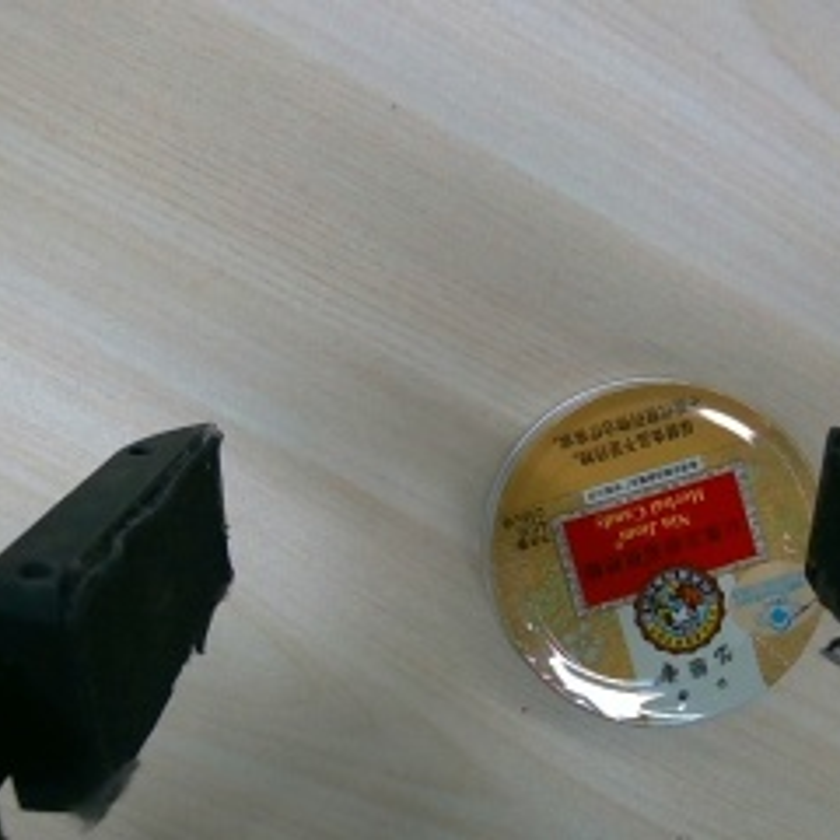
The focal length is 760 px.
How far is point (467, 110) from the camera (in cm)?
17.3
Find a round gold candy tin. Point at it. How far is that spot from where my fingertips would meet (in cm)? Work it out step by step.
Where the fingertips would meet: at (510, 463), depth: about 11.2 cm
Round gold candy tin: at (649, 512), depth: about 15.3 cm
Forward = object depth - fingertip depth = 15.3 - 11.2 = 4.1 cm
Right of the fingertips: about 3.1 cm
Down from the fingertips: about 1.2 cm
Straight-line distance = sqrt(forward^2 + right^2 + down^2) = sqrt(4.1^2 + 3.1^2 + 1.2^2) = 5.3 cm
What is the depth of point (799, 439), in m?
0.177
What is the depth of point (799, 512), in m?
0.155
